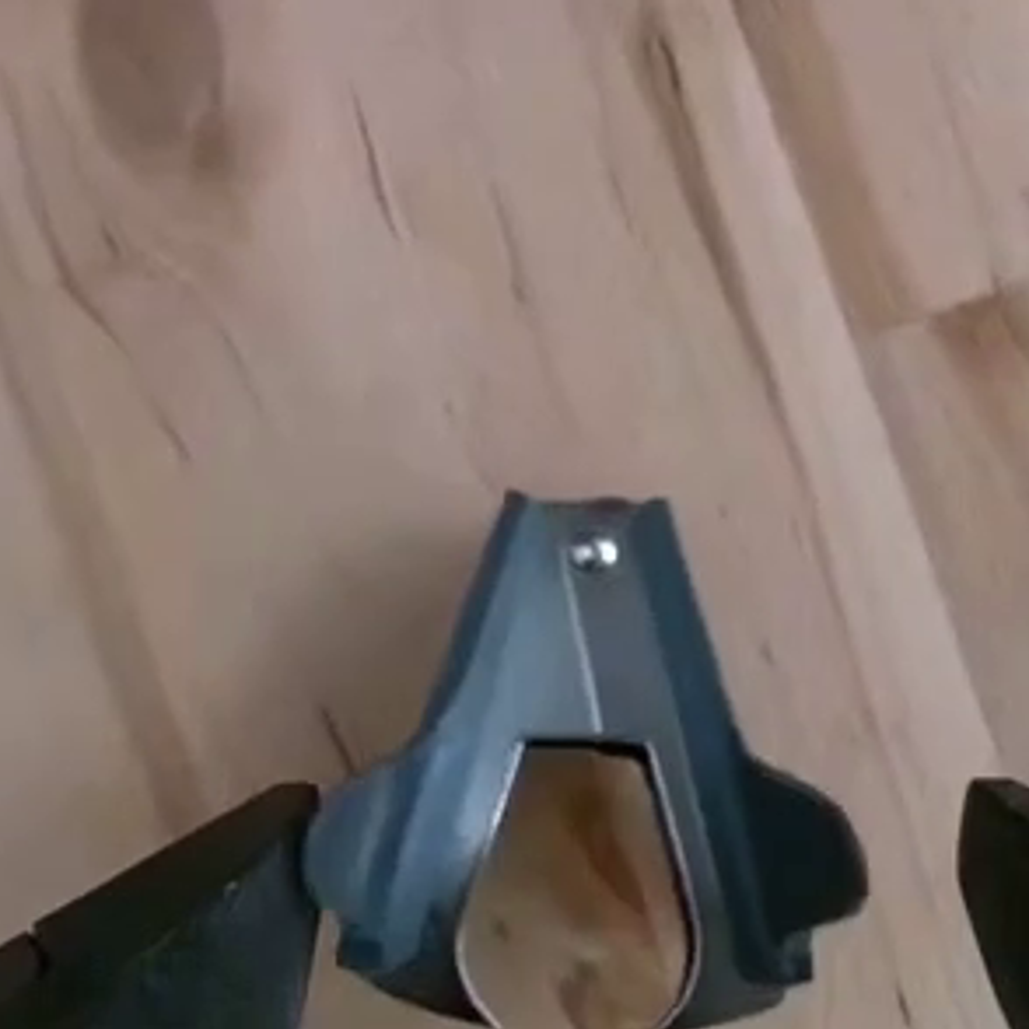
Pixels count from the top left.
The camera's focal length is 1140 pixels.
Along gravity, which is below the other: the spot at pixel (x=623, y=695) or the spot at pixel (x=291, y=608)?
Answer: The spot at pixel (x=291, y=608)
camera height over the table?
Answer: 5.2 in
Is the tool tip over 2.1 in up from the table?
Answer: No
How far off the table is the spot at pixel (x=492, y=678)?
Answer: 1.0 in
